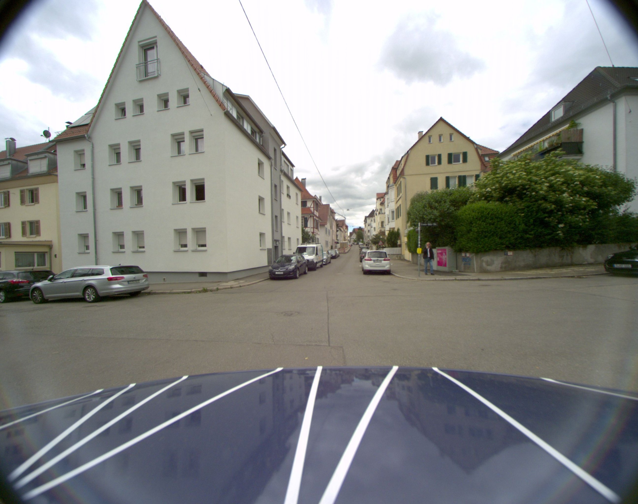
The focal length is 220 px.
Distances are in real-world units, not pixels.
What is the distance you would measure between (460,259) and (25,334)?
16.9 meters

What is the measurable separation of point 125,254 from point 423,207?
18959mm

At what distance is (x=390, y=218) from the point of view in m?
36.9

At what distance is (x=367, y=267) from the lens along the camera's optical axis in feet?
47.7

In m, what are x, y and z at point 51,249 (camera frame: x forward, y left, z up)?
(19.82, 23.80, 0.46)

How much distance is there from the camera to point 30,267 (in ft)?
62.4

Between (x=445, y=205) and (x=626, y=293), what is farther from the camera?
(x=445, y=205)

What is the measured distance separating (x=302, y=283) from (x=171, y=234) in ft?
27.5

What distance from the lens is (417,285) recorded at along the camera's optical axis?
382 inches

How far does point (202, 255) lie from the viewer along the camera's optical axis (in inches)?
505

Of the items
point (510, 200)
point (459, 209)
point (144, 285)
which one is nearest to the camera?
point (144, 285)

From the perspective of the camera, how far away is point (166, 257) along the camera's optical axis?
530 inches

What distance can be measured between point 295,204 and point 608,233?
23.4 metres

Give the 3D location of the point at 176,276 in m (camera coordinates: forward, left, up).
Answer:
(13.45, 8.61, -1.33)

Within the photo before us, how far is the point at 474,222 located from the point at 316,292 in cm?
872

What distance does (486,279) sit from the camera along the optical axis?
9.69m

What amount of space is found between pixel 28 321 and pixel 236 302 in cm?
599

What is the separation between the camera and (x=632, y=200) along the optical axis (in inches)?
535

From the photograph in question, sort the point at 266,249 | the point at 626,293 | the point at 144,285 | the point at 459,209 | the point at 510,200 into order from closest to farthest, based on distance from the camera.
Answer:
the point at 626,293, the point at 144,285, the point at 510,200, the point at 459,209, the point at 266,249

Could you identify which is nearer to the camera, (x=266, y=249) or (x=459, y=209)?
(x=459, y=209)

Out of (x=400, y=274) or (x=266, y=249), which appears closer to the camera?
(x=400, y=274)

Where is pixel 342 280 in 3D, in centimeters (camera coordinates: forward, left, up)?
(1267, -123, -146)

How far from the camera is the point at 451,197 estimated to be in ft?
42.7
